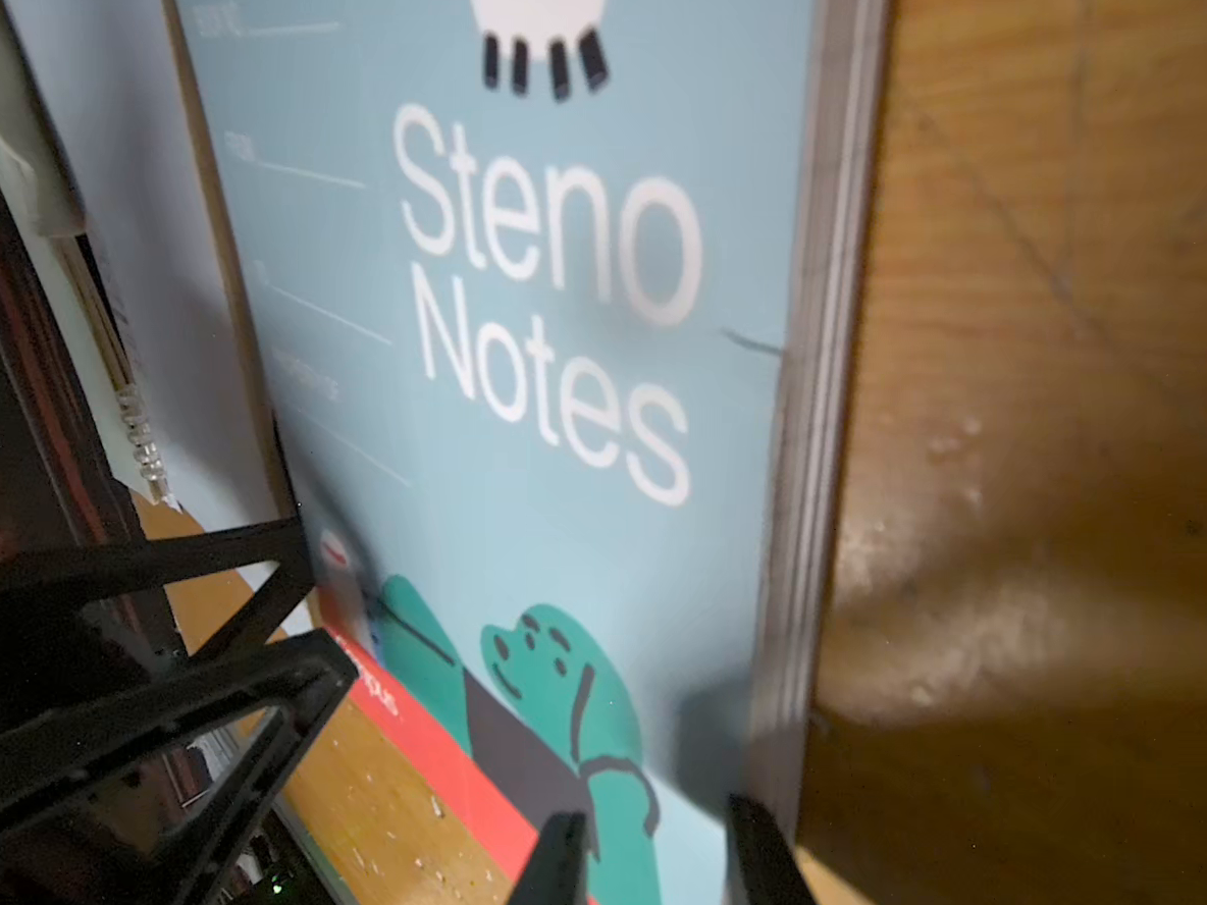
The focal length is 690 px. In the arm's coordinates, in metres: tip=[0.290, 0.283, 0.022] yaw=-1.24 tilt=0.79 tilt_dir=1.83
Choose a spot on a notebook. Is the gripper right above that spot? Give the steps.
Notebook: pixel (538, 66)
Where the gripper would land: (686, 803)
Gap right in the image ≈ -0.023 m
Gap up in the image ≈ 0.091 m
Image right, in the arm's axes = (cos(yaw), sin(yaw)) = (cos(-1.24), sin(-1.24)) = (0.325, -0.946)
Image up, in the arm's axes = (-sin(yaw), cos(yaw)) = (0.946, 0.325)
Move = gap right × image right + gap up × image up = -0.023 × (0.325, -0.946) + 0.091 × (0.946, 0.325) = (0.079, 0.051) m
Target = tip + move = (0.290, 0.283) + (0.079, 0.051) = (0.369, 0.334) m
Length of the move = √(0.079² + 0.051²) = 0.094 m
Lined up (within 0.02 m)? 0.094 ≥ 0.02, so no
